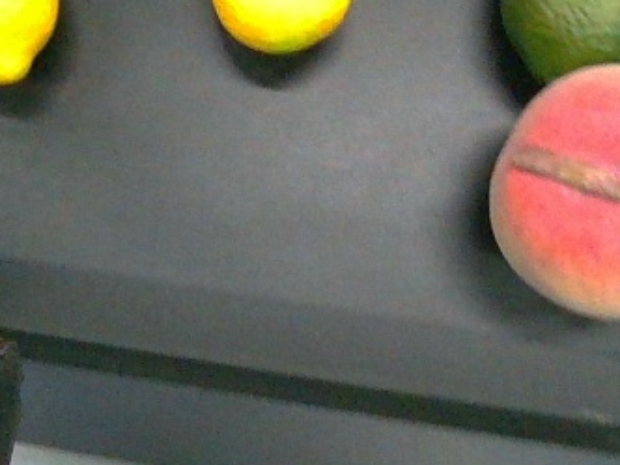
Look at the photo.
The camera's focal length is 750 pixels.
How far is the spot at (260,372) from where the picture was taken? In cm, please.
Somewhere near 28.5 centimeters.
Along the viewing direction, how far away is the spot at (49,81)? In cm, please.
Its depth is about 29.3 centimeters.
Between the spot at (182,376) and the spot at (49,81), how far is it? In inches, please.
approx 5.2 inches
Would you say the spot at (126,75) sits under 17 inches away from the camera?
yes
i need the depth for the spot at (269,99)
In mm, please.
Around 294 millimeters.
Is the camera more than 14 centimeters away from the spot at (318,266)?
yes
